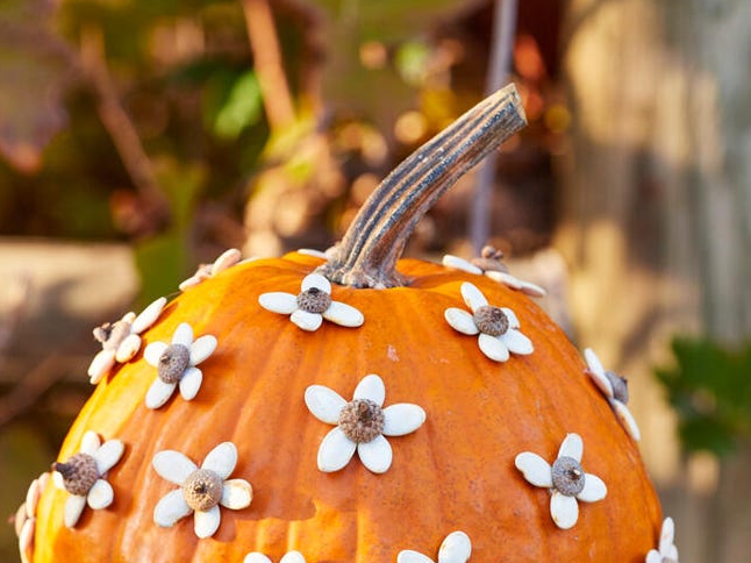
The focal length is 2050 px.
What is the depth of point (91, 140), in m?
1.412
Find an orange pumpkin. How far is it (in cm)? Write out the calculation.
Pixel: (355, 518)
Endpoints: (28, 541), (651, 496)
Apparent size = √((651 - 28)² + (541 - 496)²) = 625 px
Physical size ≈ 20.9 cm
Depth = focal length · physical size / apparent size = 2050 · 20.9 / 625 = 68.6 cm
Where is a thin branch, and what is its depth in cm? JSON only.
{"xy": [500, 30], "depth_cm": 108.0}
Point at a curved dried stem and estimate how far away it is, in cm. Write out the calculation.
Pixel: (419, 191)
Endpoints: (334, 280), (514, 86)
Apparent size = √((514 - 334)² + (280 - 86)²) = 265 px
Physical size ≈ 9.2 cm
Depth = focal length · physical size / apparent size = 2050 · 9.2 / 265 = 71.2 cm
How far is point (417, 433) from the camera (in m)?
0.676
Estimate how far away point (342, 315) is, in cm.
68.8
